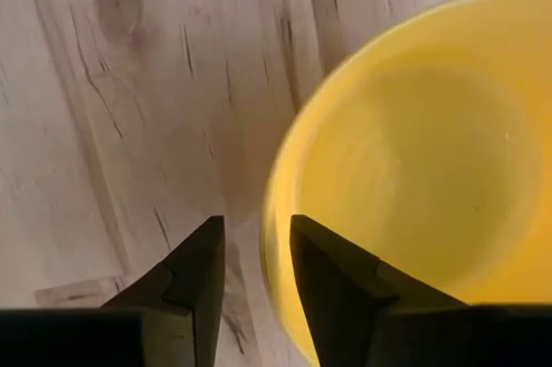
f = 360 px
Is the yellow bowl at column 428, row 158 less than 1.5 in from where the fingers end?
No.
